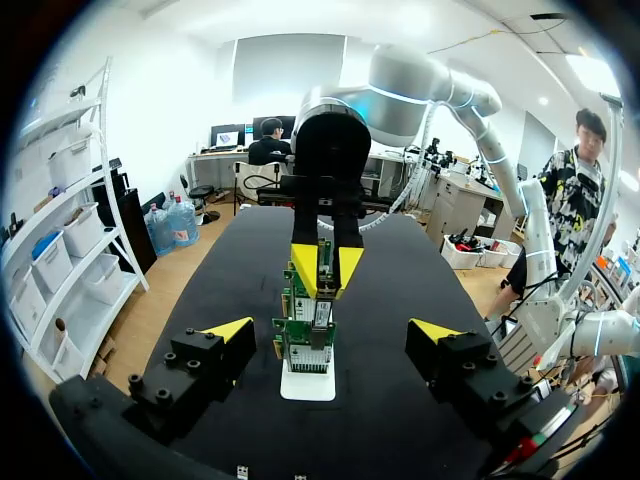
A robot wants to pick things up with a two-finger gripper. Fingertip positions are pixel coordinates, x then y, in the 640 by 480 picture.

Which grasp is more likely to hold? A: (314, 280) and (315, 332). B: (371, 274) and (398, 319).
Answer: A

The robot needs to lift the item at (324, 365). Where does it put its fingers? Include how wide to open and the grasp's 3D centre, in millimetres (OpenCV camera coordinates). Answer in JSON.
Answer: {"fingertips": [[291, 299], [361, 299]], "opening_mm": 63, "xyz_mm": [-2, 50, 183]}

